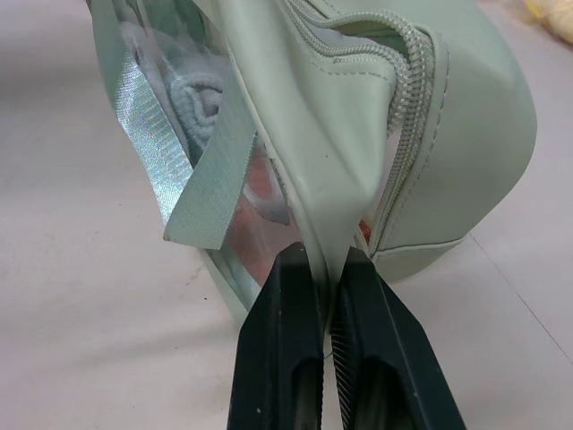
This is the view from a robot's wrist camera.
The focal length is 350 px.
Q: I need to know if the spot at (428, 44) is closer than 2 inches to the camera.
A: Nope
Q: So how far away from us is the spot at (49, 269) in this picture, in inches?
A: Approximately 7.3 inches
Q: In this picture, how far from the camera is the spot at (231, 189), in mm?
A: Approximately 124 millimeters
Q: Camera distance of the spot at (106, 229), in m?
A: Approximately 0.201 meters
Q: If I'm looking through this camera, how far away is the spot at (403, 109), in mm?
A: Approximately 85 millimeters
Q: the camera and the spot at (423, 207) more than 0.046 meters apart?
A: Yep
